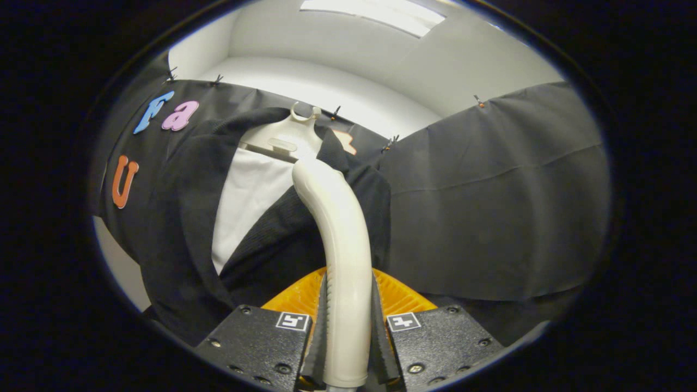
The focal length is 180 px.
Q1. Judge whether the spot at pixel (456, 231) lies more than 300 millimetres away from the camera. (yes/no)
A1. yes

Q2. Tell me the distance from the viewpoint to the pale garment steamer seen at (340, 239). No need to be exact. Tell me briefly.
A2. Looks like 112 millimetres.

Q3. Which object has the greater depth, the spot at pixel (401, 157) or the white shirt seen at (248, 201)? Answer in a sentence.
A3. I think the spot at pixel (401, 157).

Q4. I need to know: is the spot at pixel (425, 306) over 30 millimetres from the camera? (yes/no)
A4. yes

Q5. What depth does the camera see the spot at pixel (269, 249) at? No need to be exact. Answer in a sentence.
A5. I'd estimate 172 millimetres.

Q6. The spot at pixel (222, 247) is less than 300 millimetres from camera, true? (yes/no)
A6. yes

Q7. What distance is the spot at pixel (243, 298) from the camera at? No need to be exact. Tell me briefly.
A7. Around 142 millimetres.

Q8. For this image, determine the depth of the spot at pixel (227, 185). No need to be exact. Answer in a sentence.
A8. The depth is 188 millimetres.

